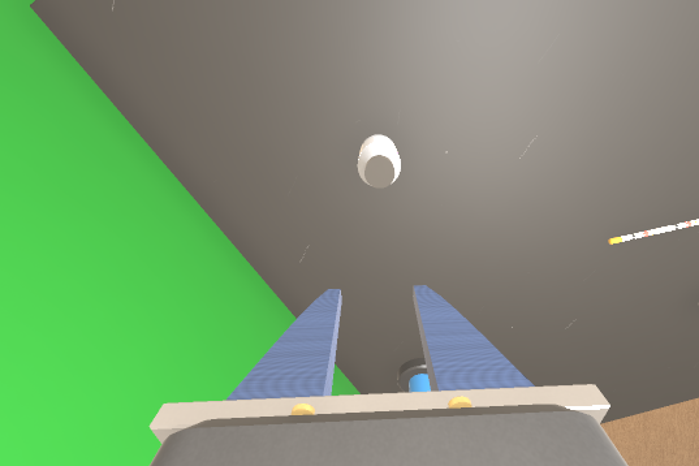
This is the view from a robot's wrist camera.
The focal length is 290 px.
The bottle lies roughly 18.8 cm from the fingertips.
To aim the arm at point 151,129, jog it 26.6 cm left and 2.8 cm up.
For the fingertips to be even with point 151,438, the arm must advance 4.0 cm.
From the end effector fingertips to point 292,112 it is 30.5 cm.
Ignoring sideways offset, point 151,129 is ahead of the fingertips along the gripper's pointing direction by 28.9 cm.
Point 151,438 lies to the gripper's left.
